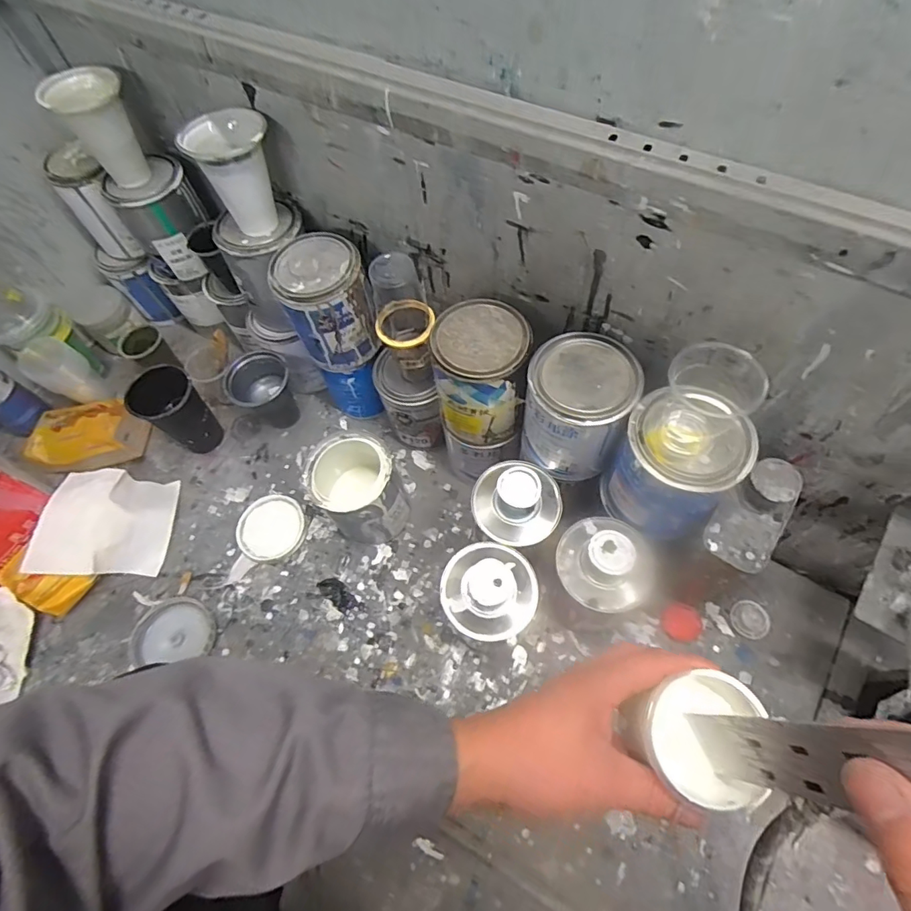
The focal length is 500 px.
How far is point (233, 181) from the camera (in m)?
0.532
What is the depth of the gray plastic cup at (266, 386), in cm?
75.0
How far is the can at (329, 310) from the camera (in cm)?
63.5
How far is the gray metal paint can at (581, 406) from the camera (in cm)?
53.6
